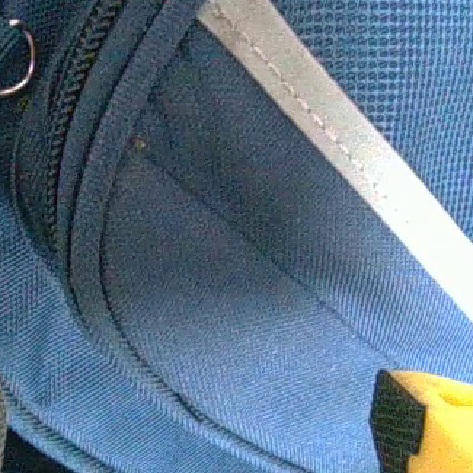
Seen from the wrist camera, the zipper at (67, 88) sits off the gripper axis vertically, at 0.05 m up.
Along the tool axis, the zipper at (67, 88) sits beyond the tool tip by 0.03 m.
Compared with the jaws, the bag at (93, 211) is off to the left.
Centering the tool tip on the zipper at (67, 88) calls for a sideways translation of 0.02 m left.
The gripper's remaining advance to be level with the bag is 0.02 m.
